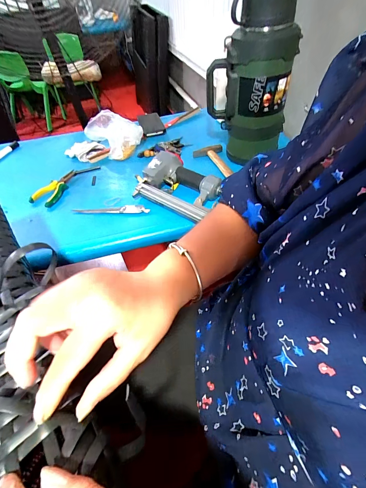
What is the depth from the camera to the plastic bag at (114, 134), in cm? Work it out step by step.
Edges: (90, 119), (130, 155)
Real span across the line of sight ≈ 17.3 cm
Apparent span = √((130 - 90)² + (155 - 119)²) = 54 px
Focal length ≈ 240 px
Depth = focal length · real span / apparent span = 240 · 17.3 / 54 = 76.9 cm
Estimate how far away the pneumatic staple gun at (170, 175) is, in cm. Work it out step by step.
Edges: (144, 168), (214, 200)
Real span across the line of sight ≈ 19.2 cm
Apparent span = √((214 - 144)² + (200 - 168)²) = 77 px
Depth = focal length · real span / apparent span = 240 · 19.2 / 77 = 59.8 cm
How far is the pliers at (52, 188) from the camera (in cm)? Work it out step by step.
Edges: (29, 202), (74, 173)
Real span across the line of sight ≈ 14.8 cm
Apparent span = √((74 - 29)² + (202 - 173)²) = 54 px
Depth = focal length · real span / apparent span = 240 · 14.8 / 54 = 65.8 cm
